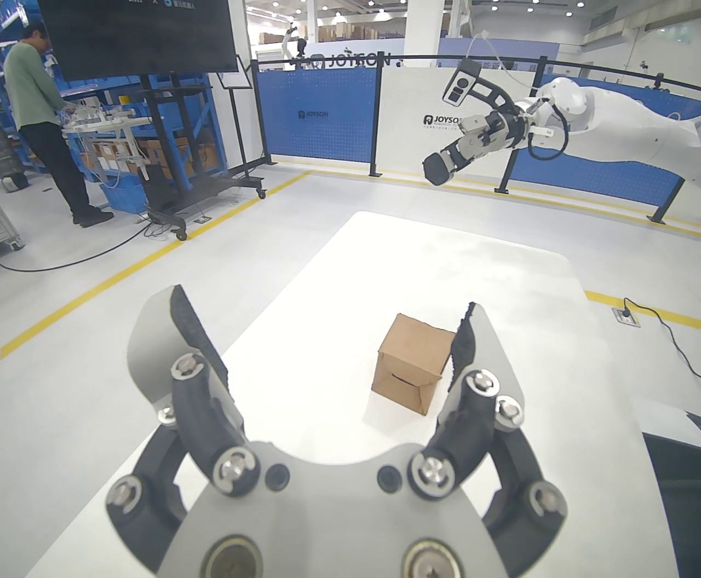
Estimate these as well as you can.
1. closest to cam between the surface at 199,204 and the surface at 427,378?
It's the surface at 427,378.
2. I'd like the distance from the camera to the surface at 413,61. Round it.
Maybe 2.6 metres.
3. How far does the camera sit from the surface at 344,181? Round it.
3.0 metres from the camera.
4. Quick check: how far is the surface at 595,264 from the surface at 232,50? Round it.
Somewhere around 3.2 metres.
5. How much distance separates the camera from the surface at 232,50? Round it.
That's 2.0 metres.
